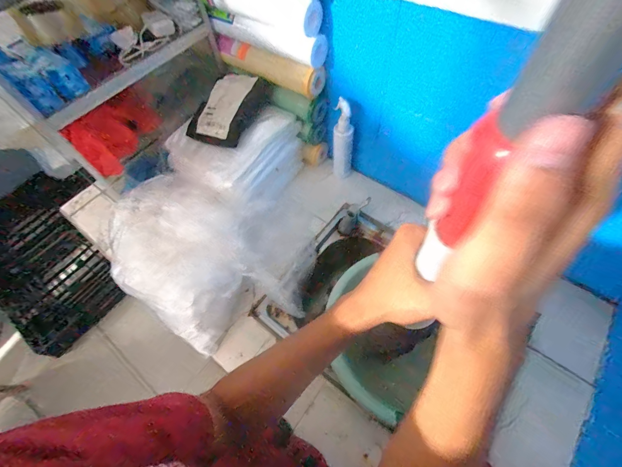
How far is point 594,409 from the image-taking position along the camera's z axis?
0.533 metres

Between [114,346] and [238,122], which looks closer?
[238,122]

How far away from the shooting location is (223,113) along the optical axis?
694 mm

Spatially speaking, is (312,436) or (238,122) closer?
(312,436)

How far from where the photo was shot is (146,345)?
5.285 ft

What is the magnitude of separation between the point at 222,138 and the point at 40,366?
1.651 m

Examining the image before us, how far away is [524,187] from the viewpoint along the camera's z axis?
0.097 m

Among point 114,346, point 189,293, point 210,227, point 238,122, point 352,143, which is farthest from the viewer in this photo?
point 114,346

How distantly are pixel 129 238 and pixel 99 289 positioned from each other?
4.254ft

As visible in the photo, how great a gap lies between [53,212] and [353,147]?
6.012 feet

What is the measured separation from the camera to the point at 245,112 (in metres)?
0.697

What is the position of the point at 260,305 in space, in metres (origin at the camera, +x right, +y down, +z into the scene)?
(-0.119, 0.166, 0.687)

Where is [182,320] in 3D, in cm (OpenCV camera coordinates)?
(-24.1, 16.3, 55.5)

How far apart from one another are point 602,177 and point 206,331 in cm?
61.5

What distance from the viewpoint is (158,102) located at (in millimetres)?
730

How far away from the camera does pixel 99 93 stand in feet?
1.940

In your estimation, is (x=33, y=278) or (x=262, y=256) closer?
(x=262, y=256)

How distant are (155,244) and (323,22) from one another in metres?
0.557

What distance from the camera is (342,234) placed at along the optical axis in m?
0.780

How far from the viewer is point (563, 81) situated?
56.2cm

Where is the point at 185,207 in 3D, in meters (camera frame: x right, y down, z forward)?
(-0.269, -0.055, 0.634)

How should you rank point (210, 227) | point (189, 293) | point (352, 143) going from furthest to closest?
1. point (352, 143)
2. point (210, 227)
3. point (189, 293)

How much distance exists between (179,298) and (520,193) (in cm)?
56.1
